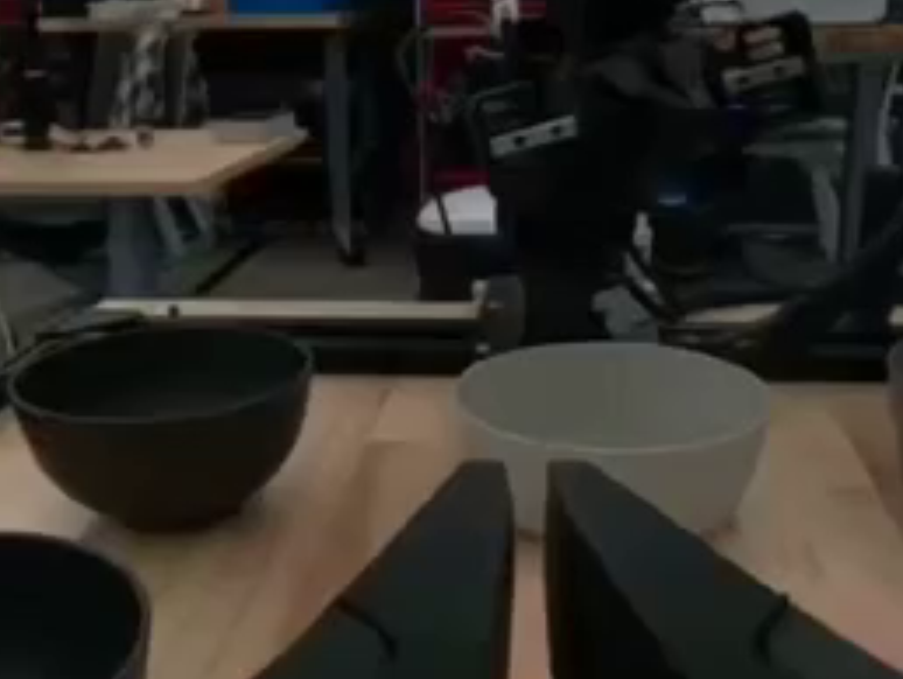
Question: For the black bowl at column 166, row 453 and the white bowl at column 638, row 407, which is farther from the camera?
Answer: the white bowl

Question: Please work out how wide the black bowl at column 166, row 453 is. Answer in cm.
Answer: 12.7 cm

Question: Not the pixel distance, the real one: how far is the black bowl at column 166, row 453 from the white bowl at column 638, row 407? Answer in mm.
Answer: 276 mm

